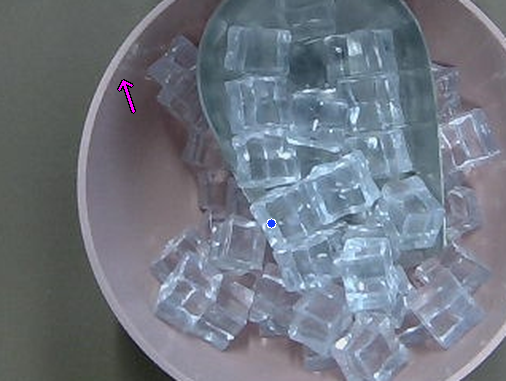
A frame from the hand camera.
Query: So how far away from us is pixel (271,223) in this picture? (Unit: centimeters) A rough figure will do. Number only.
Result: 32
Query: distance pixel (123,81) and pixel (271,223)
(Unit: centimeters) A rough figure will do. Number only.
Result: 9
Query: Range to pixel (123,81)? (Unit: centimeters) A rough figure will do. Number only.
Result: 32
